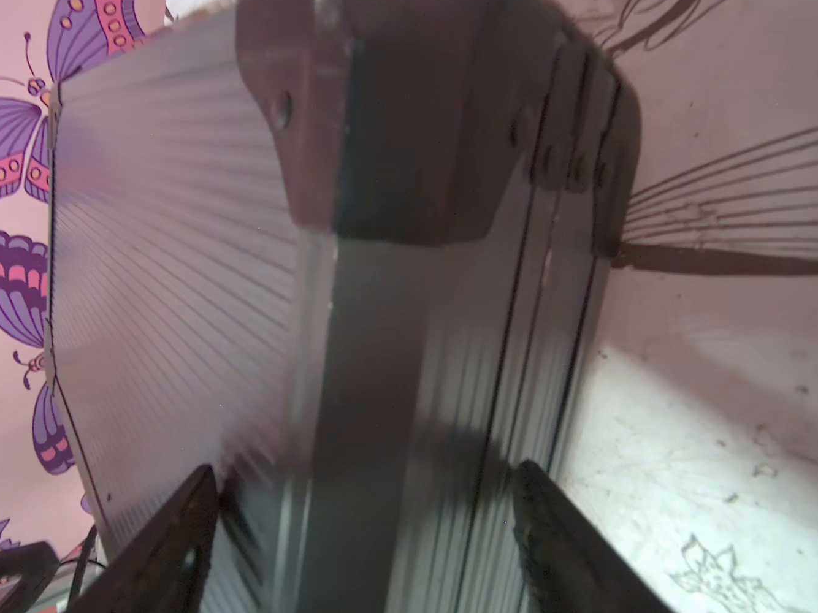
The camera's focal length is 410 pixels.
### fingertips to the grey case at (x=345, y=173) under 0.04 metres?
No.

